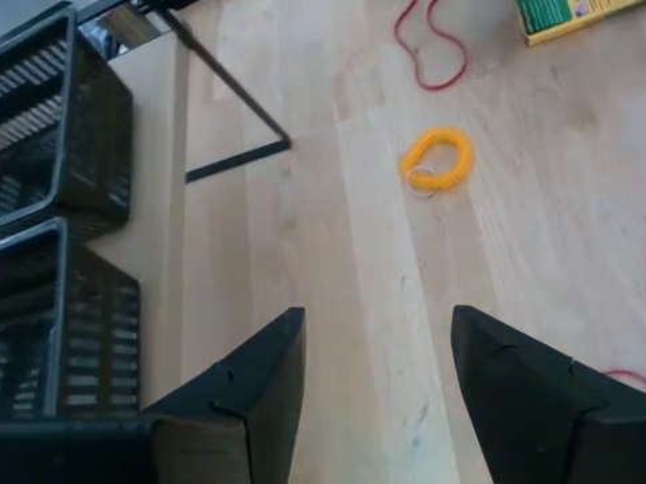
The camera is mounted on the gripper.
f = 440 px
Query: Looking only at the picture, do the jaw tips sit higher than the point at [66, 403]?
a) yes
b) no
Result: a
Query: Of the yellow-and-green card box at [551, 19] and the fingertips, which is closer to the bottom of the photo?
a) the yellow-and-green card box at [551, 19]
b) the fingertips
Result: b
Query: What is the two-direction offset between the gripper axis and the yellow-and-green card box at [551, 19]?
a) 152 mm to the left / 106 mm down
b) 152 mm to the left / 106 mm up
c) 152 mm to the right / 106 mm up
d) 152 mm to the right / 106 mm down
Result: c
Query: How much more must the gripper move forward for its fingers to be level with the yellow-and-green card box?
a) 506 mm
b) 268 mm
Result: b
